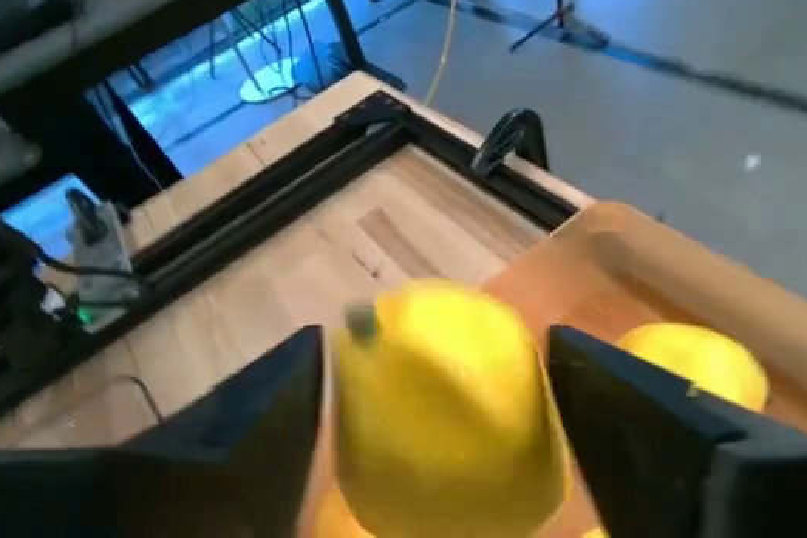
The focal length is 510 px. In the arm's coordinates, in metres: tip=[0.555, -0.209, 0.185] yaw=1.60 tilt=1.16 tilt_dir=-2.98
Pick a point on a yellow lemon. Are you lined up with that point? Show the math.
Yellow lemon: pixel (436, 387)
Where the gripper would land if lowered straight down: (448, 346)
Gap right in the image ~ 0.000 m
Gap up in the image ~ -0.017 m
Image right, in the arm's axes = (cos(yaw), sin(yaw)) = (cos(1.60), sin(1.60)) = (-0.029, 1.000)
Image up, in the arm's axes = (-sin(yaw), cos(yaw)) = (-1.000, -0.029)
Move = gap right * image right + gap up * image up = 0.000 * (-0.029, 1.000) + (-0.017) * (-1.000, -0.029) = (0.017, 0.000) m
Target = tip + move = (0.555, -0.209) + (0.017, 0.000) = (0.572, -0.209) m
Length of the move = sqrt(0.017**2 + 0.000**2) = 0.017 m
Lined up (within 0.02 m)? 0.017 < 0.02, so yes
